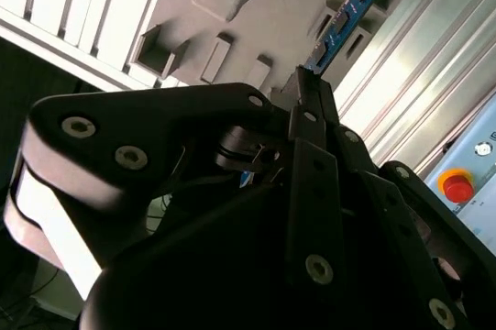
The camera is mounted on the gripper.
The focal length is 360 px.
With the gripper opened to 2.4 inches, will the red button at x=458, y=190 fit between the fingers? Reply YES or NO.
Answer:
YES
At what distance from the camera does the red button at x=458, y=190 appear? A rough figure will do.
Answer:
The depth is 38 centimetres.
